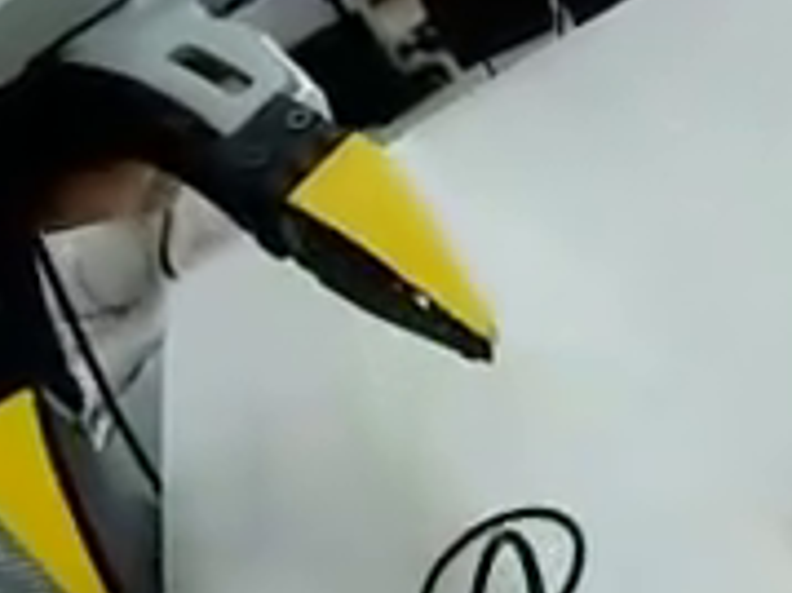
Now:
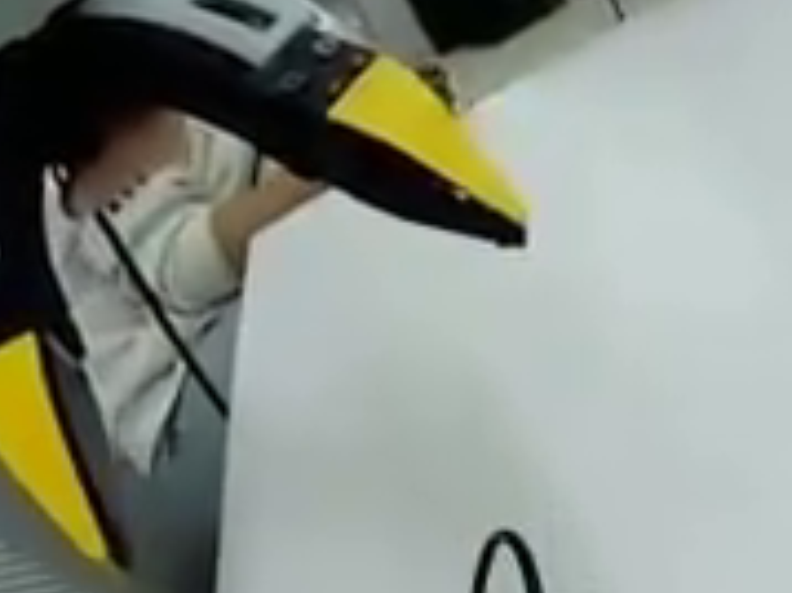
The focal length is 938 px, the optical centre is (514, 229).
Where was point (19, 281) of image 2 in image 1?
moved
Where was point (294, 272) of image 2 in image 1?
[211, 309]
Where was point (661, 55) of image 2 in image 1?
[525, 102]
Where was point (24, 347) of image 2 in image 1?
moved
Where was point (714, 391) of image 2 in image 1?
[566, 343]
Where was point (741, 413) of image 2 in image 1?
[587, 355]
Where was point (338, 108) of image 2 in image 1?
moved
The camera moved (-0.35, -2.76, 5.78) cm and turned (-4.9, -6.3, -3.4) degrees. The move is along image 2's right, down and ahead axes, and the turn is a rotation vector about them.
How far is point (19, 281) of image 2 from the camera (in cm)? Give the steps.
In image 1: it moved, so can't triangulate
Depth by eye ≈ 16.7 cm
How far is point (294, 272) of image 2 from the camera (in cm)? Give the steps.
In image 1: (211, 309)
Lens distortion: too large to triangulate
Depth by eye ≈ 44.0 cm
